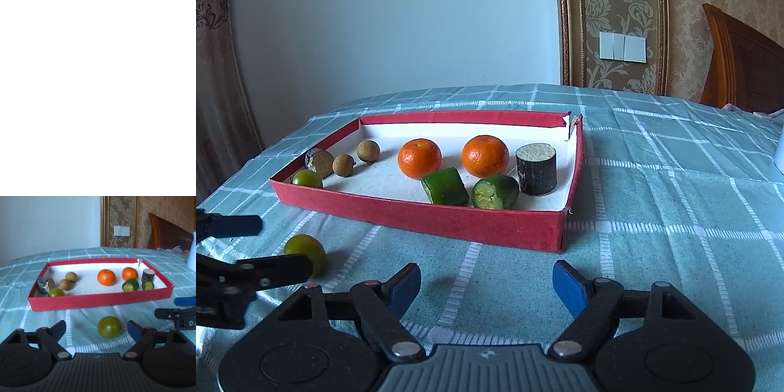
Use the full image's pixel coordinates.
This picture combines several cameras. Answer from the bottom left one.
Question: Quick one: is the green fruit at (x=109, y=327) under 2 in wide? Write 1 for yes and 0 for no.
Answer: 1

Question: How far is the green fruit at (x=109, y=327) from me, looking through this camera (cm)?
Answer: around 14.7 cm

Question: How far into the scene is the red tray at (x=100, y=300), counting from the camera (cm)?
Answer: around 20.7 cm

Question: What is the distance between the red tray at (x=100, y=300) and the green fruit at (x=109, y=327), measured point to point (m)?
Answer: around 0.069 m

